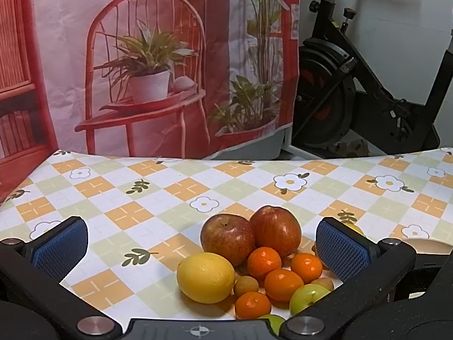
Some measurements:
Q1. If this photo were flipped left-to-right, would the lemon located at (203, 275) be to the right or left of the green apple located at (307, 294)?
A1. right

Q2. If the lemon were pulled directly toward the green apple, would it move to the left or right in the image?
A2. right

